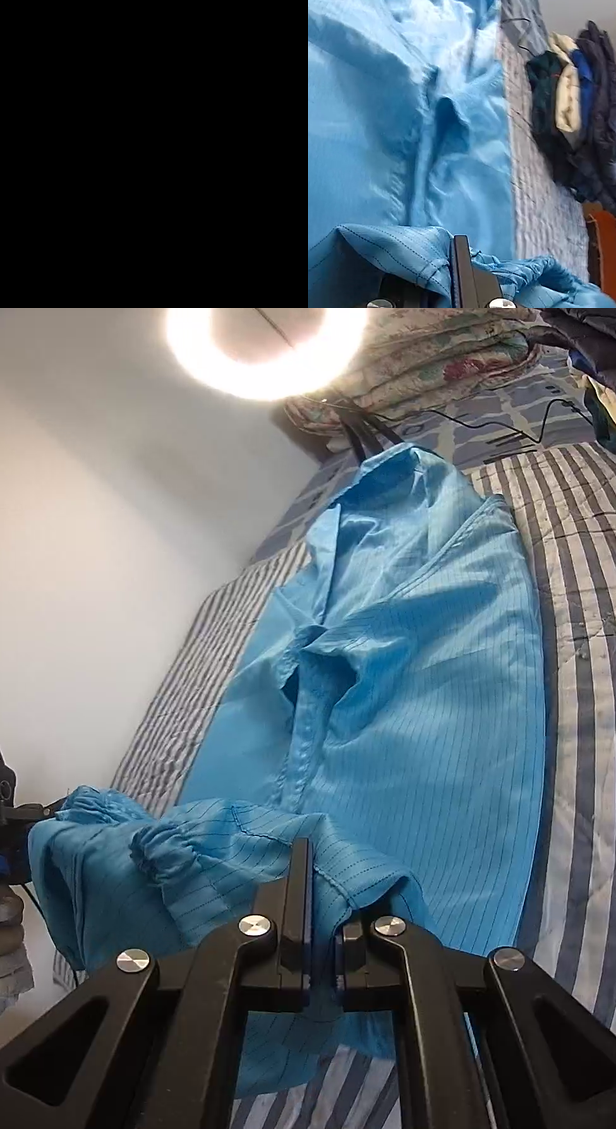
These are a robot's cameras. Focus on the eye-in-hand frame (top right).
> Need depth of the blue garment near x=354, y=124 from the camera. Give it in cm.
About 23.9cm
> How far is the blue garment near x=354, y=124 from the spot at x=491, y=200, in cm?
About 19.3cm
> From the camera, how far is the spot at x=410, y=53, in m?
About 0.282m
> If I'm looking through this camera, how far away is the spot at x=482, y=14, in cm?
About 48.6cm
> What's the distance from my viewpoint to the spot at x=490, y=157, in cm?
About 39.8cm
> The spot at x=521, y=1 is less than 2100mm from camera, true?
Yep
